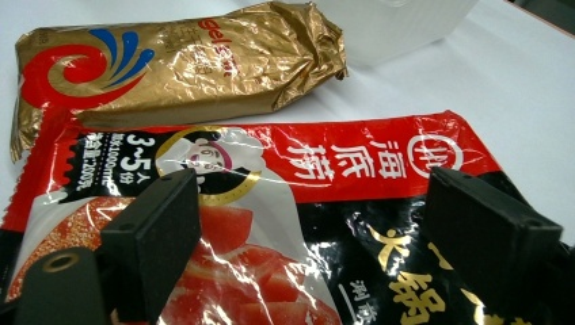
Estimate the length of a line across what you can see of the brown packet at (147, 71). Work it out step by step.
Real size ~ 17.3 cm
Edge pixels: (20, 95), (341, 36)
Size in the image = sqrt((341 - 20)**2 + (95 - 36)**2) = 326 px
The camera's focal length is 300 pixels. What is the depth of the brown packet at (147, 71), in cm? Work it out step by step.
Distance from the camera = focal length * real size / size in the image = 300 * 17.3 / 326 = 15.9 cm
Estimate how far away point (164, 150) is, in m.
0.111
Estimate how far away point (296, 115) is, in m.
0.183
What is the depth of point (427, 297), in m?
0.106
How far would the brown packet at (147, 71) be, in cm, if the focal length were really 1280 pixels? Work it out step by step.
Distance from the camera = focal length * real size / size in the image = 1280 * 17.3 / 326 = 67.9 cm
